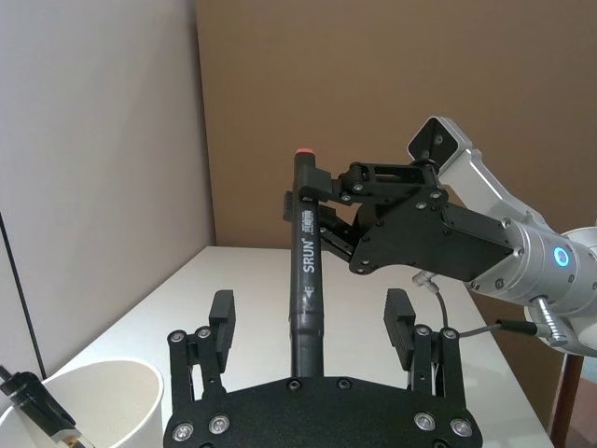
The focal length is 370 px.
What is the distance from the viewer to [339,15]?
25.10 inches

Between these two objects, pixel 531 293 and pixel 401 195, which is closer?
pixel 401 195

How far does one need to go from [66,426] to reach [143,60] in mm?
518

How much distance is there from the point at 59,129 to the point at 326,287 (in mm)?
436

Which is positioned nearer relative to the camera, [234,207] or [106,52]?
[106,52]

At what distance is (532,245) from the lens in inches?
9.29

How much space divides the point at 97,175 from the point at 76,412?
1.071ft

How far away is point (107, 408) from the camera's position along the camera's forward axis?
0.258m

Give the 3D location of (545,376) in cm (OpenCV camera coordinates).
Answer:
(50.5, 30.8, 74.1)

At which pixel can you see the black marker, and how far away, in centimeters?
(306, 271), 17.5 centimeters

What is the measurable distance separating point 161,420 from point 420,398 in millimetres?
178

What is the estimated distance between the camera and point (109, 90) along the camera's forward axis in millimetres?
496

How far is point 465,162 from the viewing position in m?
0.310

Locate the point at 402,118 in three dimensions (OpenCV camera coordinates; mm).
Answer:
(194, -199, 676)

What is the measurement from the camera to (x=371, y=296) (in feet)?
1.935

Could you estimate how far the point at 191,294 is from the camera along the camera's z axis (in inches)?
23.76

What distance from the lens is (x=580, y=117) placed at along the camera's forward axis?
0.623 meters

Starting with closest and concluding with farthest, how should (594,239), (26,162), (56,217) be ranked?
(594,239), (26,162), (56,217)
